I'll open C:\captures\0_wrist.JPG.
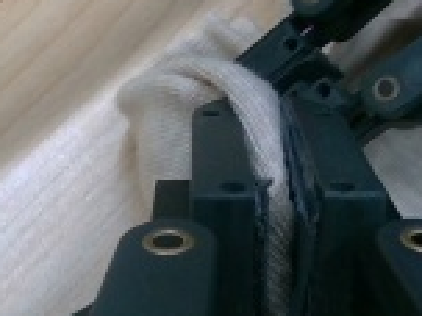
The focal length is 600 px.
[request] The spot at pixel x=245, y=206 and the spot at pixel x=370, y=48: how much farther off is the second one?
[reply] 4.0 inches
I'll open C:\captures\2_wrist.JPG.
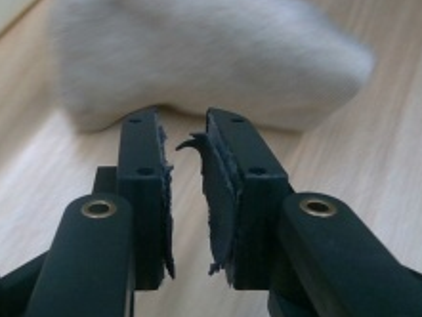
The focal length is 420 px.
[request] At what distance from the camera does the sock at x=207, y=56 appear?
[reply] 4.2 inches
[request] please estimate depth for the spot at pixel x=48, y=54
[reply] 6.4 inches
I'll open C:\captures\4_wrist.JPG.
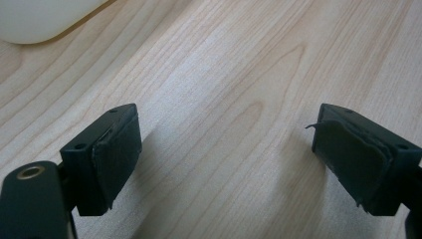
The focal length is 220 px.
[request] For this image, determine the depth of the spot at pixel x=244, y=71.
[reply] 4.7 inches
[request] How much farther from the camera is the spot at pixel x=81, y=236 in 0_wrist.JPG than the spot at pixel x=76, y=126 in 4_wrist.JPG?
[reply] 1.4 inches
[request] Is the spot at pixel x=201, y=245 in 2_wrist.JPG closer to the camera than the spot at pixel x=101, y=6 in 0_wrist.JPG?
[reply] yep
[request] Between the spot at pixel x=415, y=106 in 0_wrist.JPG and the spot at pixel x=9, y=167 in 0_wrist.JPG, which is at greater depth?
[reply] the spot at pixel x=9, y=167 in 0_wrist.JPG
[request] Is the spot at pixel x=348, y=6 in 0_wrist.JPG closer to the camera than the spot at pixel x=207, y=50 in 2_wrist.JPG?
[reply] nope
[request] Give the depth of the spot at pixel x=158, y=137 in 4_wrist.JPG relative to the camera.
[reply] 4.1 inches
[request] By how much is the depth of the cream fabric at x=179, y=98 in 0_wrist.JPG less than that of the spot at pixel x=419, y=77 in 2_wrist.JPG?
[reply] 1.9 inches
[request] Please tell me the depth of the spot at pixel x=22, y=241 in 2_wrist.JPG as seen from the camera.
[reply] 4.9 inches
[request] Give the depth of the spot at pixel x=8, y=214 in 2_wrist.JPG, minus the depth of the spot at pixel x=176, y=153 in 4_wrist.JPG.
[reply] 1.1 inches
